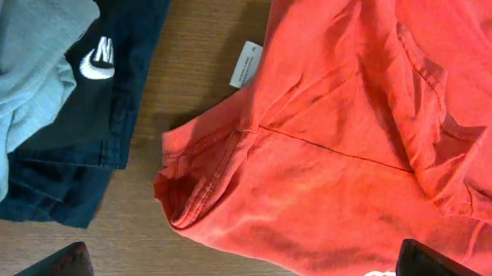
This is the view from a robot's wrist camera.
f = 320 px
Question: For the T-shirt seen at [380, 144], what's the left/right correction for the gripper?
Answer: 0.099 metres to the right, more or less.

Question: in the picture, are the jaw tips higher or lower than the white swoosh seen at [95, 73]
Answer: In the picture, the jaw tips appear lower than the white swoosh seen at [95, 73].

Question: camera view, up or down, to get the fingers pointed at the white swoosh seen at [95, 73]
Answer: Up, in its own frame.

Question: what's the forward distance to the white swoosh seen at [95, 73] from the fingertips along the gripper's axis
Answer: Roughly 0.105 metres.

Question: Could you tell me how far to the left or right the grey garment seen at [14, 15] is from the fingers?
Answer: I'd say 0.098 metres to the left.

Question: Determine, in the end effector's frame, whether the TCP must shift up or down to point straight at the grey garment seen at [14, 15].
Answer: Go up.

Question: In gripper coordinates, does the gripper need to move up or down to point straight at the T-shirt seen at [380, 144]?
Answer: It's down in the gripper's frame.

